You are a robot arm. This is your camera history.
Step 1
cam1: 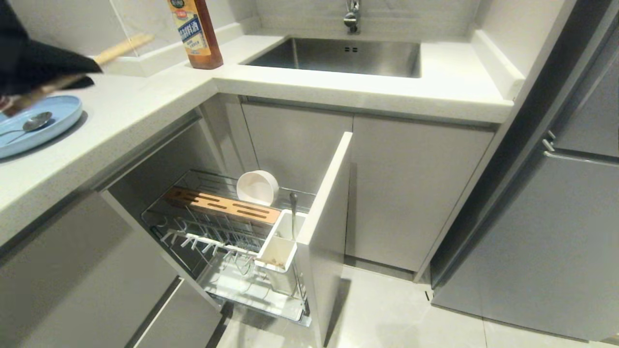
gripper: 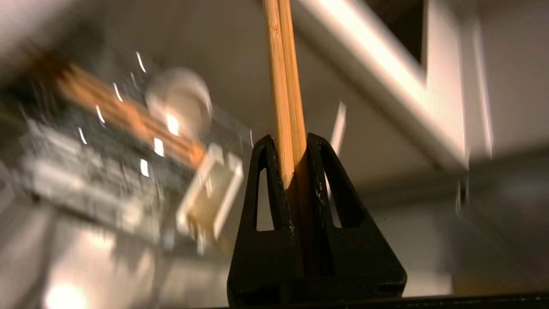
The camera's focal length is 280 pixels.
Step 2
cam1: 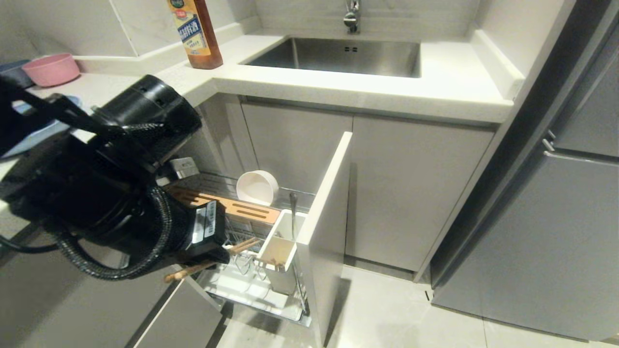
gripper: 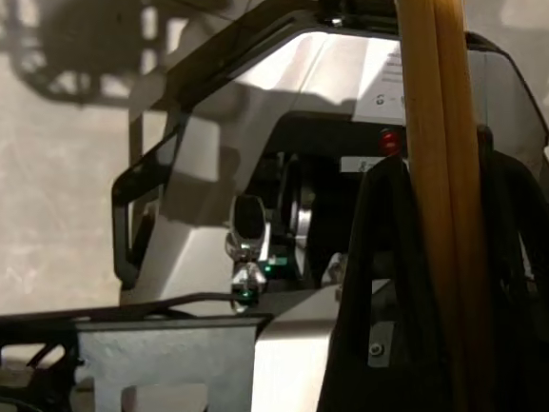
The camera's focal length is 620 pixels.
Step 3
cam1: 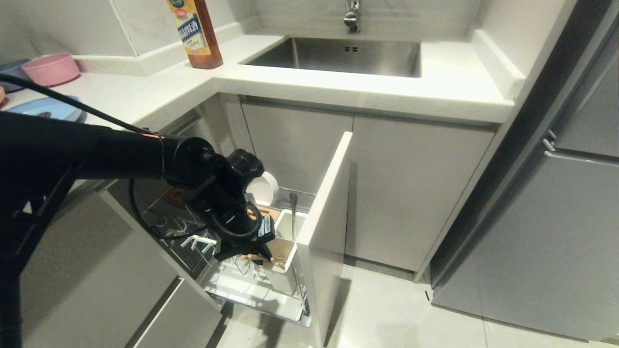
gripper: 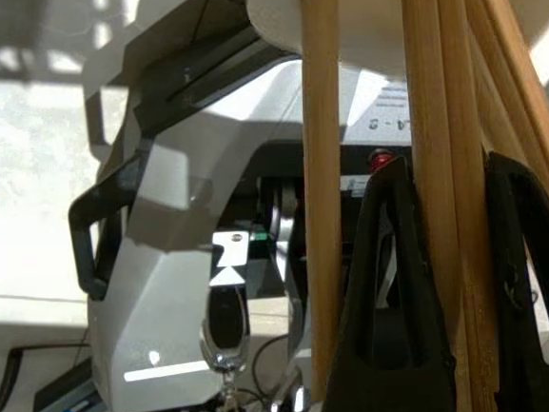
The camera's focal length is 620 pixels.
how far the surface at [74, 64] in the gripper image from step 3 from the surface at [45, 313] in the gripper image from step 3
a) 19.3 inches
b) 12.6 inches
a) 19.3 inches

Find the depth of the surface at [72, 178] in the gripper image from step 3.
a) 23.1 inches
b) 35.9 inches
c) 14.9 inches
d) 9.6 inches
b) 35.9 inches

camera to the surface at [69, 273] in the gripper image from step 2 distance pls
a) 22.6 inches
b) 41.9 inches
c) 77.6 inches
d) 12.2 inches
b) 41.9 inches

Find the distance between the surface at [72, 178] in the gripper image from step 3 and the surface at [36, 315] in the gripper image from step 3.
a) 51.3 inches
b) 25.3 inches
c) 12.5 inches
c) 12.5 inches

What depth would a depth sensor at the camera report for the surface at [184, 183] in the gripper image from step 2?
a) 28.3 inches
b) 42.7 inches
a) 28.3 inches

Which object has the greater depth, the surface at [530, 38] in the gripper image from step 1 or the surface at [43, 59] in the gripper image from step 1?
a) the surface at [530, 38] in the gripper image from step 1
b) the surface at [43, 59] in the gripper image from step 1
a) the surface at [530, 38] in the gripper image from step 1

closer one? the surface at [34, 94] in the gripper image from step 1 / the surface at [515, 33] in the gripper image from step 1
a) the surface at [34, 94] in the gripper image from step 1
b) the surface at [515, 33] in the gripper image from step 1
a) the surface at [34, 94] in the gripper image from step 1

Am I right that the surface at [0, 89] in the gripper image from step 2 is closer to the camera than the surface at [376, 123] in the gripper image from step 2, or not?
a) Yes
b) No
b) No

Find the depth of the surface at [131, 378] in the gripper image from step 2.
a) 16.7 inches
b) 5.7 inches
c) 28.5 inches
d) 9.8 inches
a) 16.7 inches

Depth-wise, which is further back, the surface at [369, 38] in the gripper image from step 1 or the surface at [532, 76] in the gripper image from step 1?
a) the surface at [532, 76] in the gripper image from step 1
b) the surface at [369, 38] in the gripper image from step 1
a) the surface at [532, 76] in the gripper image from step 1

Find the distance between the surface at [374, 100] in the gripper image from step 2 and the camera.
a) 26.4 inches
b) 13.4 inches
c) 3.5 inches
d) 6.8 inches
a) 26.4 inches

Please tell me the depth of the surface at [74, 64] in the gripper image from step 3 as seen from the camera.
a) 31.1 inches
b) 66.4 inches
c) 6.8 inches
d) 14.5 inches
a) 31.1 inches

